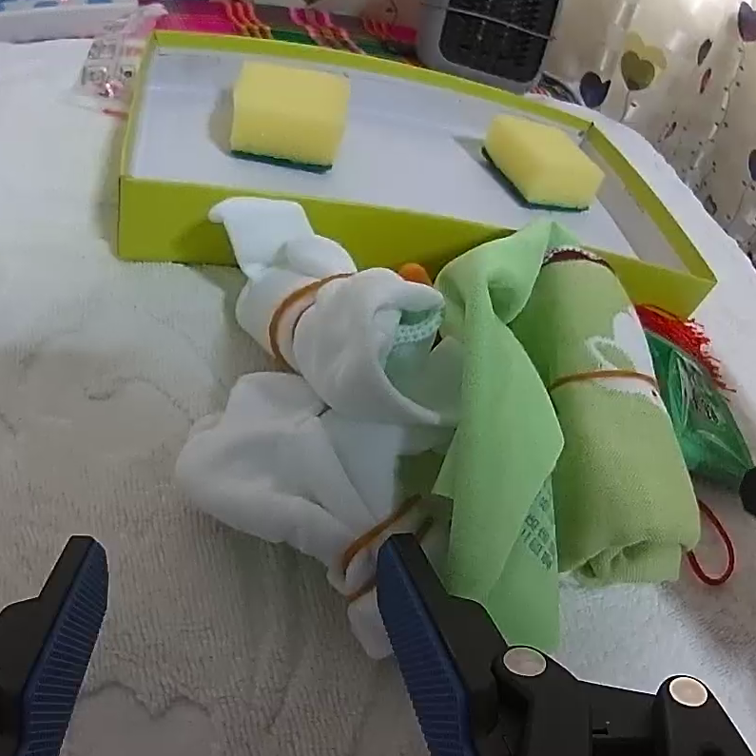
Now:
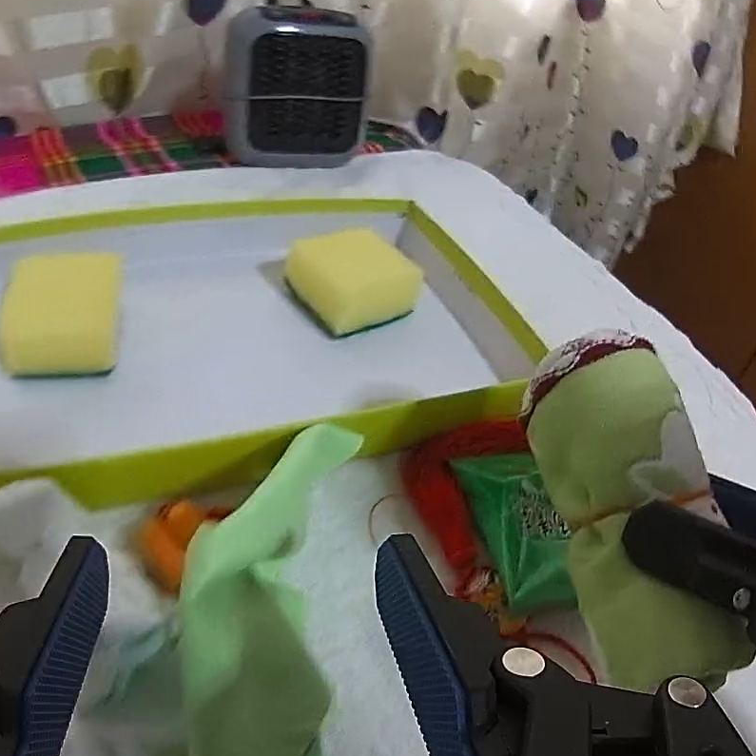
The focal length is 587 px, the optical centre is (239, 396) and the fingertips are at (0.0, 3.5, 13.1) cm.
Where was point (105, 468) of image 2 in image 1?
[342, 211]
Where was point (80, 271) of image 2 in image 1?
[310, 79]
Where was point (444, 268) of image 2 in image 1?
[616, 184]
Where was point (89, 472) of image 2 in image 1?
[326, 211]
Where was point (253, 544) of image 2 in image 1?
[519, 270]
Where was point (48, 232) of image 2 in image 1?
[272, 53]
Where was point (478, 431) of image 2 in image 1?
[649, 313]
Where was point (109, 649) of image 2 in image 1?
[380, 314]
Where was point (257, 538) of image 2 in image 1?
[521, 267]
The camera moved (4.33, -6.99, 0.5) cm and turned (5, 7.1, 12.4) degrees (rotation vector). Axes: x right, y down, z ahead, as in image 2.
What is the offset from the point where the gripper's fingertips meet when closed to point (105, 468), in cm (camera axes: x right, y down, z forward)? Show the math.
Match in image 1: (342, 211)
Lens distortion: small
With the camera's turn undone = (342, 211) rotated by (-5, -7.1, -12.4) degrees = (232, 258)
Disparity in y = 258 - 468 = -210 px
Pixels from centre = 258 - 396 = -138 px
Depth = (focal length * move down - pixels from centre * move ahead) / disparity = (587 * (-6.99) - (-138) * 0.5) / (-210) = (-4103.13 - (-69)) / (-210) = -4034.13 / (-210) = 19.2 cm
Right of the camera = (x - centre x) * depth / focal length = (105 - 239) * 19.2 / 587 = -4.4 cm
Down from the camera = (y - centre y) * depth / focal length = (468 - 396) * 19.2 / 587 = 2.4 cm
Offset = (right, down, depth) - fingertips = (-4.4, 2.4, 19.2) - (0.0, 3.5, 13.1) = (-4.4, -1.1, 6.1) cm
Between the fingers? no
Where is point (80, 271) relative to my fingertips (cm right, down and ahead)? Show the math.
Match in image 1: (310, 79)
Lens distortion: too large to triangulate
Depth by eye: about 25.1 cm
Right of the camera: about -7.1 cm
Down from the camera: about -5.6 cm
Offset = (right, down, depth) - fingertips = (-7.1, -5.6, 25.1) - (0.0, 3.5, 13.1) = (-7.1, -9.1, 12.0) cm
Between the fingers? no
